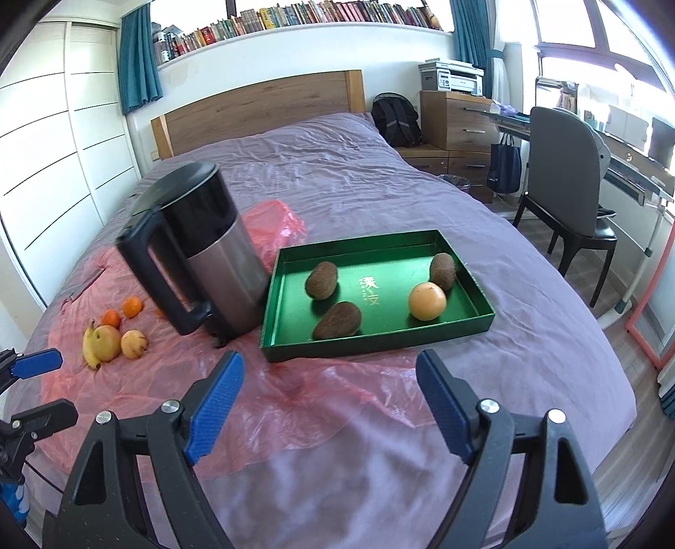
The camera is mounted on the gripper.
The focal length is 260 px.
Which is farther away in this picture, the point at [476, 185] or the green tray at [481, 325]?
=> The point at [476, 185].
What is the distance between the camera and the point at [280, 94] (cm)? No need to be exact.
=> Around 139 cm.
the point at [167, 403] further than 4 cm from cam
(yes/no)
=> Yes.
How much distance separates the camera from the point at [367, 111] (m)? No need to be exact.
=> Around 1.54 m.
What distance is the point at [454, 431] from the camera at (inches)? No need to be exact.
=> Around 3 in.
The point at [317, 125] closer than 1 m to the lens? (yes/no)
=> No.
